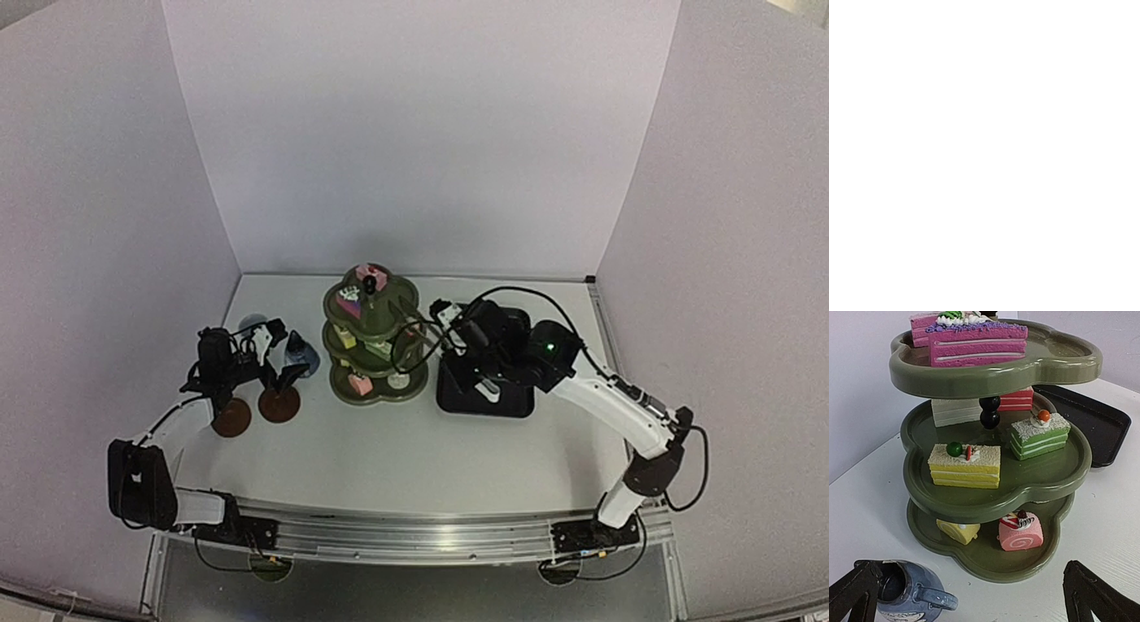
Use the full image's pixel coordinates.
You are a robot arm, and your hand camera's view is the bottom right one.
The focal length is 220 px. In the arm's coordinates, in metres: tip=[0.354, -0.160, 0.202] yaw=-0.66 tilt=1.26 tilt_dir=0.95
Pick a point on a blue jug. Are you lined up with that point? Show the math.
Blue jug: at (908, 593)
Going straight down, the gripper lands at: (990, 619)
Offset right in the picture ≈ -0.080 m
Offset up in the picture ≈ 0.018 m
Picture right, in the arm's axes = (cos(yaw), sin(yaw)) = (cos(-0.66), sin(-0.66)) = (0.790, -0.613)
Picture up, in the arm's axes = (-sin(yaw), cos(yaw)) = (0.613, 0.790)
Move = offset right × picture right + offset up × picture up = -0.080 × (0.790, -0.613) + 0.018 × (0.613, 0.790) = (-0.052, 0.063) m
Goal = tip + move = (0.354, -0.160) + (-0.052, 0.063) = (0.302, -0.097) m
Length of the move = √((-0.052)² + 0.063²) = 0.082 m
Lined up (within 0.02 m)? 0.082 ≥ 0.02, so no
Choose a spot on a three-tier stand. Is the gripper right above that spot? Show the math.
Three-tier stand: at (998, 376)
Going straight down, the gripper lands at: (990, 619)
Offset right in the picture ≈ 0.022 m
Offset up in the picture ≈ 0.088 m
Picture right, in the arm's axes = (cos(yaw), sin(yaw)) = (cos(-0.66), sin(-0.66)) = (0.790, -0.613)
Picture up, in the arm's axes = (-sin(yaw), cos(yaw)) = (0.613, 0.790)
Move = offset right × picture right + offset up × picture up = 0.022 × (0.790, -0.613) + 0.088 × (0.613, 0.790) = (0.071, 0.056) m
Goal = tip + move = (0.354, -0.160) + (0.071, 0.056) = (0.425, -0.104) m
Length of the move = √(0.071² + 0.056²) = 0.090 m
Lined up (within 0.02 m)? 0.090 ≥ 0.02, so no
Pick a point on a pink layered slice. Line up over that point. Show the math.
Pink layered slice: at (975, 344)
Going straight down, the gripper lands at: (990, 619)
Offset right in the picture ≈ 0.010 m (as if seen from straight overhead; perspective puts the point's pixel left of the landing spot)
Offset up in the picture ≈ 0.126 m
Picture right, in the arm's axes = (cos(yaw), sin(yaw)) = (cos(-0.66), sin(-0.66)) = (0.790, -0.613)
Picture up, in the arm's axes = (-sin(yaw), cos(yaw)) = (0.613, 0.790)
Move = offset right × picture right + offset up × picture up = 0.010 × (0.790, -0.613) + 0.126 × (0.613, 0.790) = (0.085, 0.093) m
Goal = tip + move = (0.354, -0.160) + (0.085, 0.093) = (0.439, -0.067) m
Length of the move = √(0.085² + 0.093²) = 0.126 m
Lined up before the move (within 0.02 m)? 0.126 ≥ 0.02, so no
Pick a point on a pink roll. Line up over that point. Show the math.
Pink roll: at (1020, 532)
Going straight down, the gripper lands at: (990, 619)
Offset right in the picture ≈ 0.045 m
Offset up in the picture ≈ 0.101 m
Picture right, in the arm's axes = (cos(yaw), sin(yaw)) = (cos(-0.66), sin(-0.66)) = (0.790, -0.613)
Picture up, in the arm's axes = (-sin(yaw), cos(yaw)) = (0.613, 0.790)
Move = offset right × picture right + offset up × picture up = 0.045 × (0.790, -0.613) + 0.101 × (0.613, 0.790) = (0.097, 0.052) m
Goal = tip + move = (0.354, -0.160) + (0.097, 0.052) = (0.451, -0.108) m
Length of the move = √(0.097² + 0.052²) = 0.110 m
Lined up before the move (within 0.02 m)? 0.110 ≥ 0.02, so no
